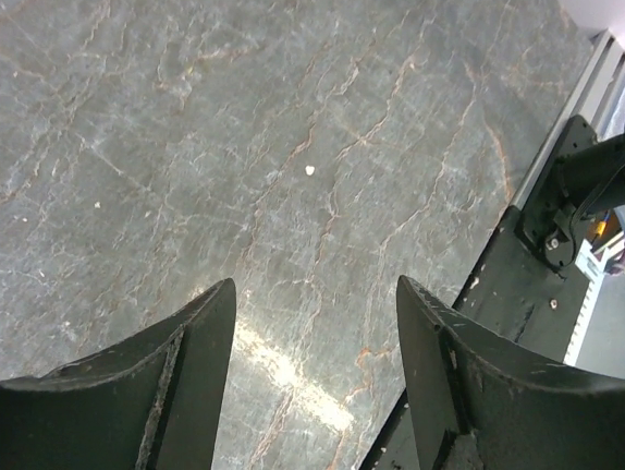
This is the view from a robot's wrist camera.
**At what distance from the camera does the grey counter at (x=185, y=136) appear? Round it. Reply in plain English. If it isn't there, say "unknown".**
That's 27 cm.

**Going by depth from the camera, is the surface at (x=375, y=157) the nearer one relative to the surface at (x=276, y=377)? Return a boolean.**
false

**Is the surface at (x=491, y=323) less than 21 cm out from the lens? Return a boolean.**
false

